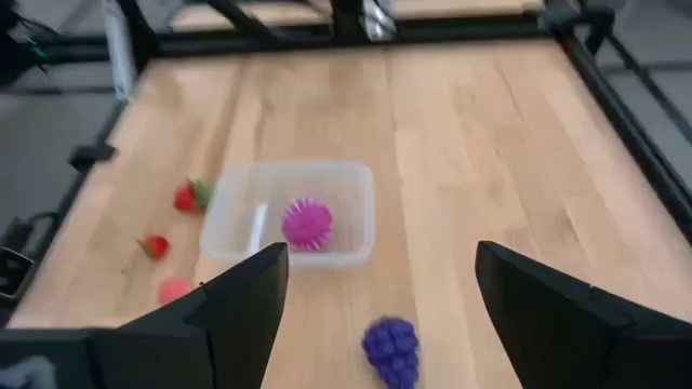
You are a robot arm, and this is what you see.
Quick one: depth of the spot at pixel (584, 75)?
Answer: ~0.532 m
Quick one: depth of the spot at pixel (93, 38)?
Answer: ~0.646 m
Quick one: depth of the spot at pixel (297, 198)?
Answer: ~0.432 m
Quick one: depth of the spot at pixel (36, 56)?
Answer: ~0.644 m
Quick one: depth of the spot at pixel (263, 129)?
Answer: ~0.510 m
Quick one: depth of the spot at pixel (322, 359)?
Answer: ~0.325 m
